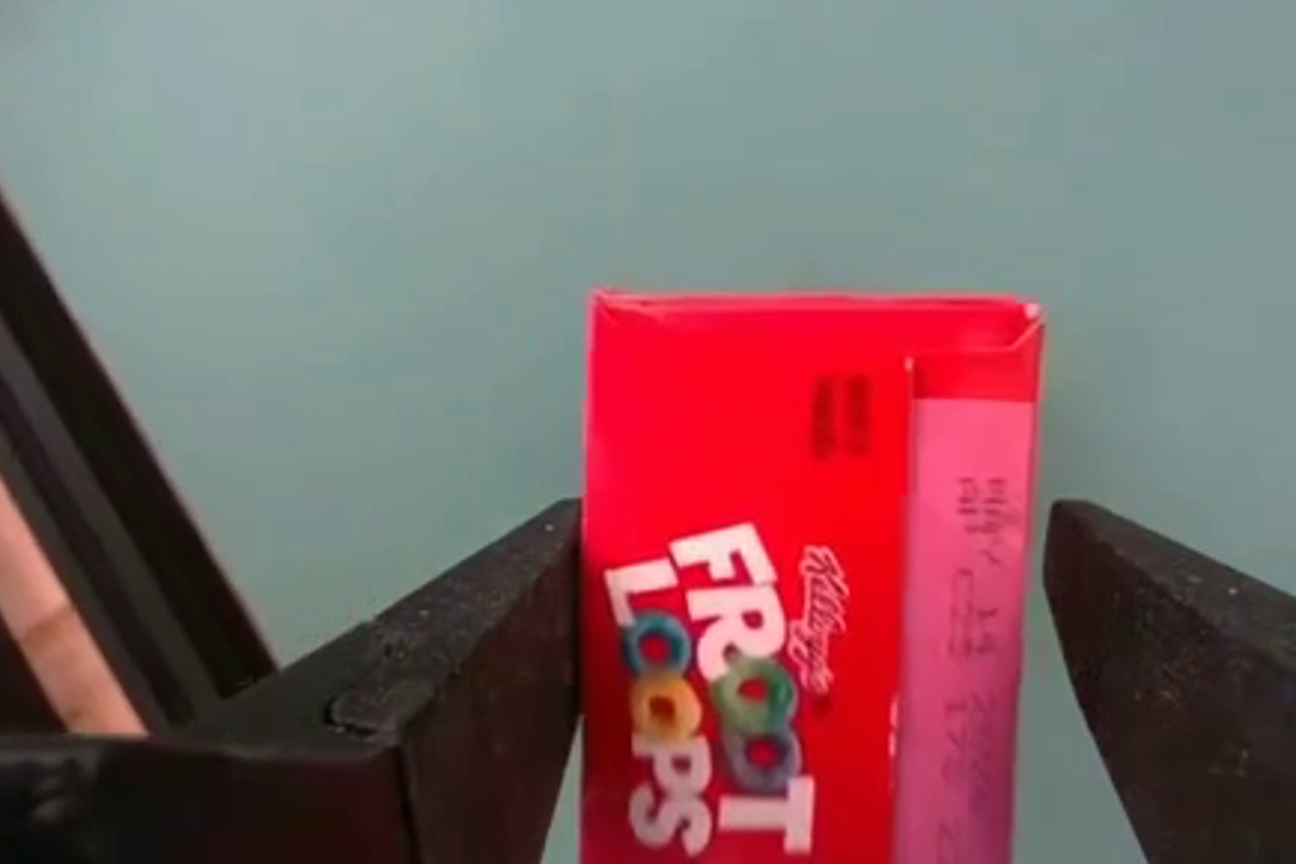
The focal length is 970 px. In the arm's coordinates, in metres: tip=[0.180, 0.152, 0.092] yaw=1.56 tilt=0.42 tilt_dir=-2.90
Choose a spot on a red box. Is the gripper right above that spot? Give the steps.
Red box: at (805, 585)
Spot straight below the gripper: (827, 540)
Offset right in the image ≈ -0.001 m
Offset up in the image ≈ -0.001 m
Image right, in the arm's axes = (cos(yaw), sin(yaw)) = (cos(1.56), sin(1.56)) = (0.011, 1.000)
Image up, in the arm's axes = (-sin(yaw), cos(yaw)) = (-1.000, 0.011)
Move = offset right × image right + offset up × image up = -0.001 × (0.011, 1.000) + (-0.001) × (-1.000, 0.011) = (0.001, -0.001) m
New position = tip + move = (0.180, 0.152) + (0.001, -0.001) = (0.181, 0.151) m
Distance to move = √(0.001² + (-0.001)²) = 0.001 m
Lined up (within 0.02 m)? 0.001 < 0.02, so yes
